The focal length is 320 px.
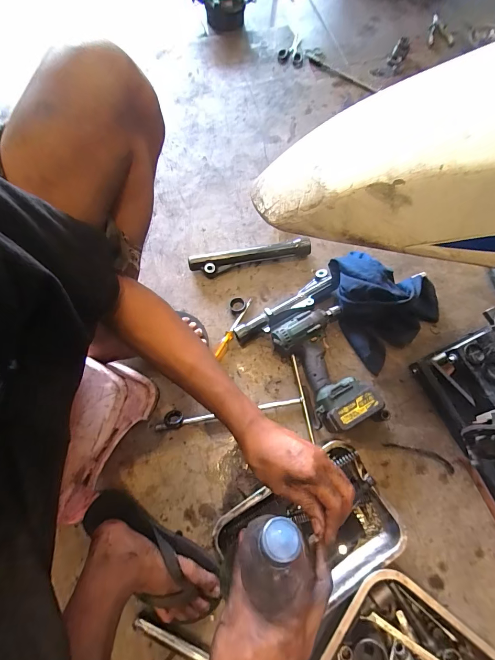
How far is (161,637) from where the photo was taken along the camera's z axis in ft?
1.763

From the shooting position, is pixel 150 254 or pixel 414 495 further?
pixel 150 254

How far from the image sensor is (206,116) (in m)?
0.911

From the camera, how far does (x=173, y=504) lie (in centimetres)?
62.1

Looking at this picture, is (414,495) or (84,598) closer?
(84,598)

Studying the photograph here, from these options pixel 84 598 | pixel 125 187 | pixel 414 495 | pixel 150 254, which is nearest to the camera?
pixel 125 187

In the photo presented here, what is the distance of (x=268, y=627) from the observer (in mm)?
266

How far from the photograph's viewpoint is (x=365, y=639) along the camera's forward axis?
512 mm

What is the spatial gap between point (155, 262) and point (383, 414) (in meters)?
0.613

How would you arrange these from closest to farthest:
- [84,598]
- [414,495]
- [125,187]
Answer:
[125,187]
[84,598]
[414,495]

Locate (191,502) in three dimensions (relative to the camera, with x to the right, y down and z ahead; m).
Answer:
(-0.108, 0.334, 0.622)

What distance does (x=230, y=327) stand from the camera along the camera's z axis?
2.387 feet

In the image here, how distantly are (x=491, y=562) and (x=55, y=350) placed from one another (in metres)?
0.816

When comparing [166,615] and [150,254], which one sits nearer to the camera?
[166,615]

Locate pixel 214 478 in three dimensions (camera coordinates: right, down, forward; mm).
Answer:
(-64, 292, 627)

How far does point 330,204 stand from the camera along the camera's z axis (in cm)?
16.7

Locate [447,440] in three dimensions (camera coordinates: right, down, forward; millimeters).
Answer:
(413, 228, 649)

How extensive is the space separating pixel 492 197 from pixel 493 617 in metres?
0.804

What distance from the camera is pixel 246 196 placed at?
0.816 m

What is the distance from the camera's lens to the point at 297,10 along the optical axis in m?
0.904

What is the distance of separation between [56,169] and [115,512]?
0.568 meters

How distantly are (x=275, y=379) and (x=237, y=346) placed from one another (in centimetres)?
11.3
